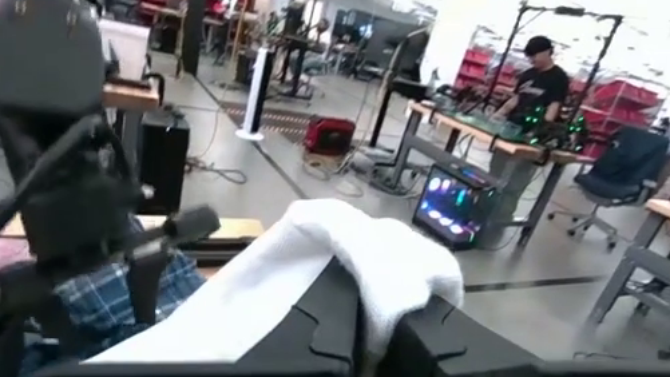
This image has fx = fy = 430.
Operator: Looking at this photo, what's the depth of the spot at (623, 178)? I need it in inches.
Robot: About 138.5 inches.
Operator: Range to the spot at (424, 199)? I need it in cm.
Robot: About 347.6 centimetres.
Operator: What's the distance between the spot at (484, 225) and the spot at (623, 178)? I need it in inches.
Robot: About 49.8 inches.
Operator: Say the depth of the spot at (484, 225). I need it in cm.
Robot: About 322.7 centimetres.
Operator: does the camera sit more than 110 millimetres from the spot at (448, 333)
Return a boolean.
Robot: False
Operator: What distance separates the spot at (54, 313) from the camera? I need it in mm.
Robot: About 263 millimetres.
